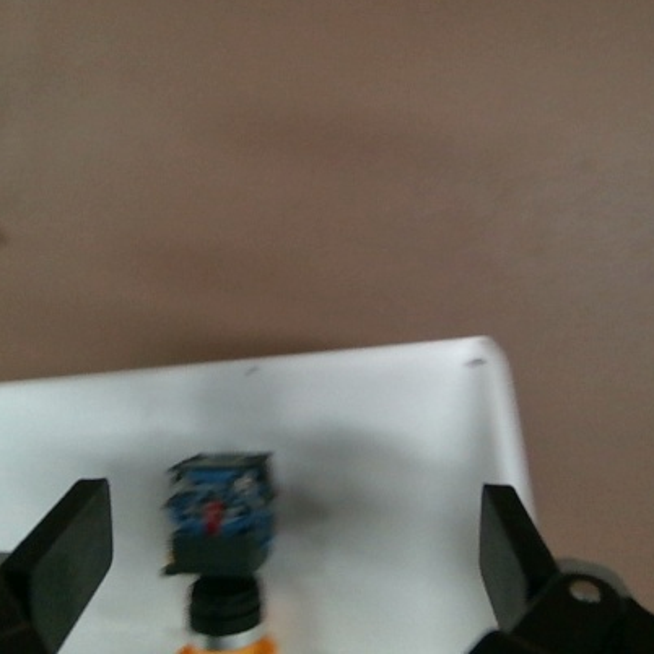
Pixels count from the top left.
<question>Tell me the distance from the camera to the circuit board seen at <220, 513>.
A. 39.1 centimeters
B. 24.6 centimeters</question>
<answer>B</answer>
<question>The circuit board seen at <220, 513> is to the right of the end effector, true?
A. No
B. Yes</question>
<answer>A</answer>
